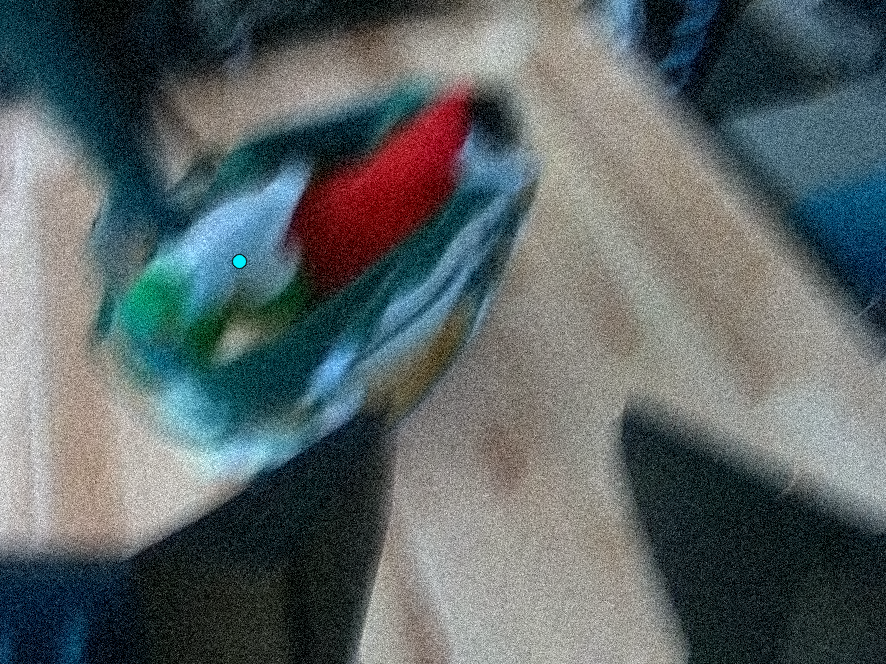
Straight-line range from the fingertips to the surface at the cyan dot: 0.13 meters.
